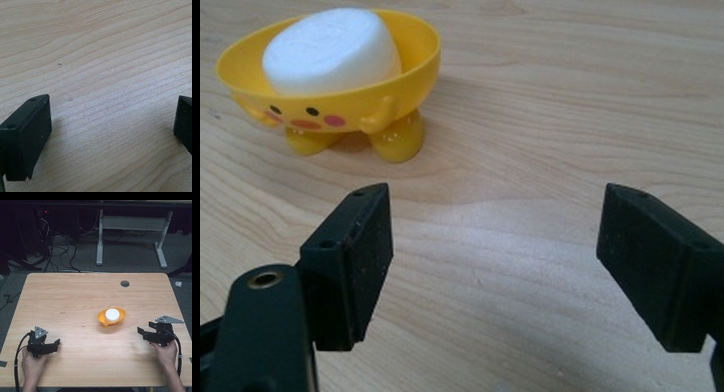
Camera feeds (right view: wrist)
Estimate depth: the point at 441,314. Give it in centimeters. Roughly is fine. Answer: 15 cm.
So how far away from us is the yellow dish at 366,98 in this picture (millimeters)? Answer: Around 159 mm.
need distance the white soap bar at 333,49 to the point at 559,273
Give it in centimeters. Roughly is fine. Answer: Straight line: 14 cm.
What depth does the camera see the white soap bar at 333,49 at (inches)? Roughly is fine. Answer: 6 in or so.
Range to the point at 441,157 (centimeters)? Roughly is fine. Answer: It's 20 cm away.
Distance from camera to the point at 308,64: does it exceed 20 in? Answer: no
